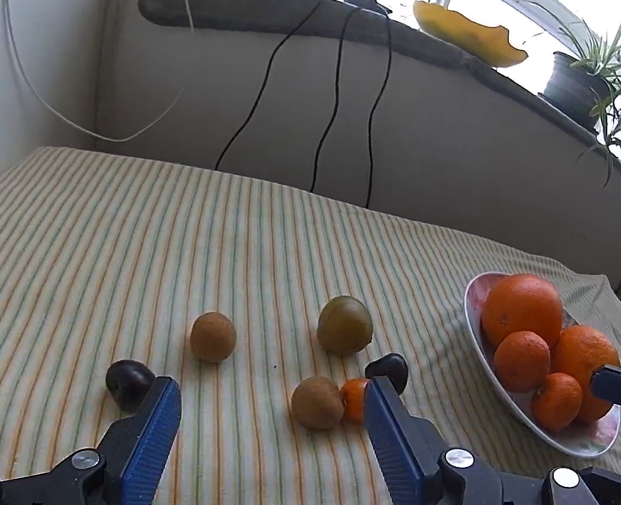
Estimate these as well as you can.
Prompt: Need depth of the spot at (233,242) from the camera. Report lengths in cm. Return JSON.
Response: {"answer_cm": 27.5}

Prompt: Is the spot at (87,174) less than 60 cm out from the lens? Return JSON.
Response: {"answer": true}

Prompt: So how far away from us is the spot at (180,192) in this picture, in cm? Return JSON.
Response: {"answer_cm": 30.4}

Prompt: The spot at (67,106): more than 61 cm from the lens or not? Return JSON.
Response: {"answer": false}

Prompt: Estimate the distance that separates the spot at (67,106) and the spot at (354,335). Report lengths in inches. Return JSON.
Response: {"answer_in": 15.9}

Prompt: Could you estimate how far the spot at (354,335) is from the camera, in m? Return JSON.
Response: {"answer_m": 0.215}

